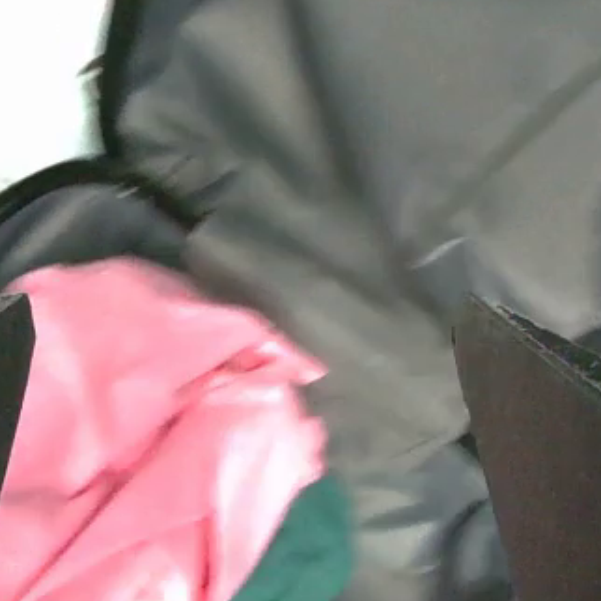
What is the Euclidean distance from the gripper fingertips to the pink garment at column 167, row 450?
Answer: Estimated at 0.223 m.
